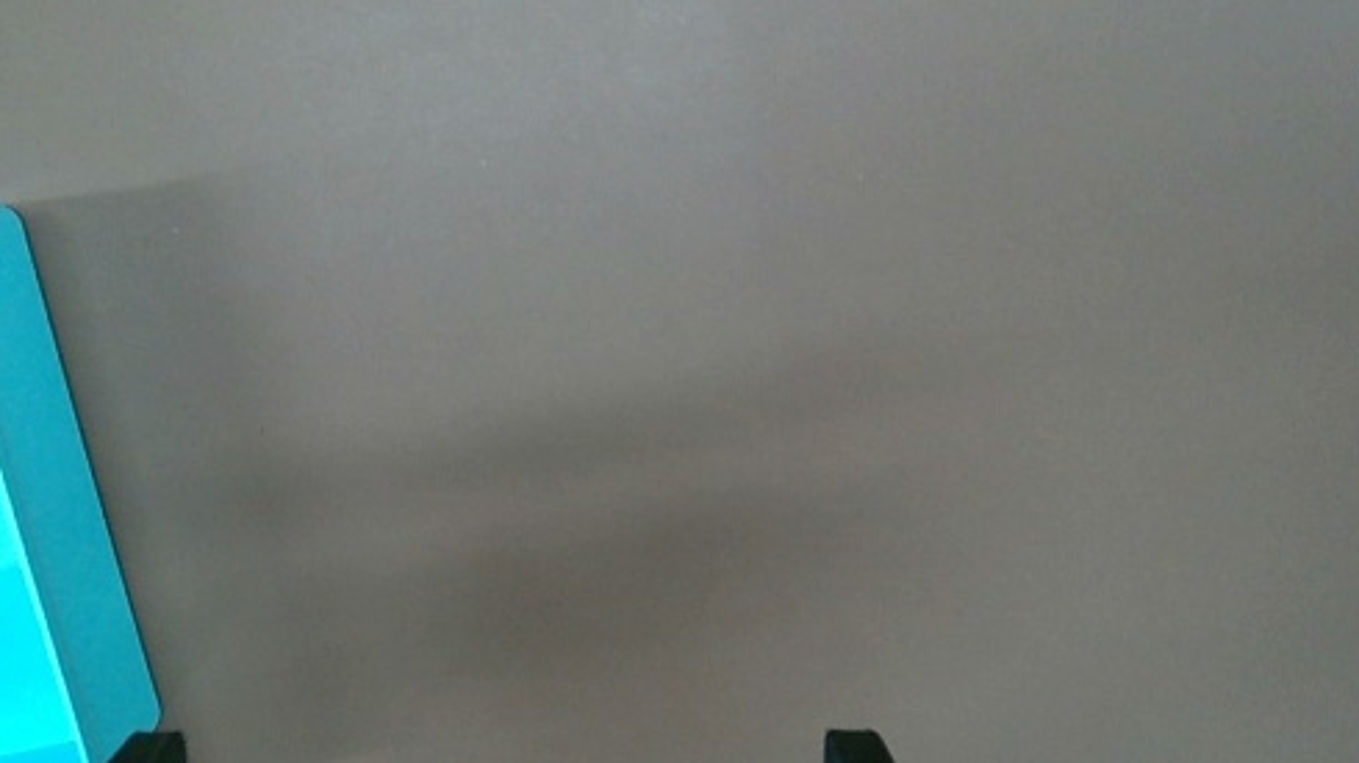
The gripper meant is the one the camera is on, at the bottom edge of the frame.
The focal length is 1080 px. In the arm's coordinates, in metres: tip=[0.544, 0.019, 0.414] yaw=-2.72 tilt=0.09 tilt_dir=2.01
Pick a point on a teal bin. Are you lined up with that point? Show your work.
Teal bin: pixel (37, 473)
Spot straight below the gripper: (556, 324)
Error right in the picture: about -0.252 m
Error up in the picture: about -0.058 m
Picture right, in the arm's axes = (cos(yaw), sin(yaw)) = (cos(-2.72), sin(-2.72)) = (-0.912, -0.409)
Picture up, in the arm's axes = (-sin(yaw), cos(yaw)) = (0.409, -0.912)
Move = error right * picture right + error up * picture up = -0.252 * (-0.912, -0.409) + (-0.058) * (0.409, -0.912) = (0.206, 0.156) m
Goal = tip + move = (0.544, 0.019) + (0.206, 0.156) = (0.750, 0.175) m
Length of the move = sqrt(0.206^2 + 0.156^2) = 0.258 m
Lined up (within 0.02 m)? 0.258 >= 0.02, so no
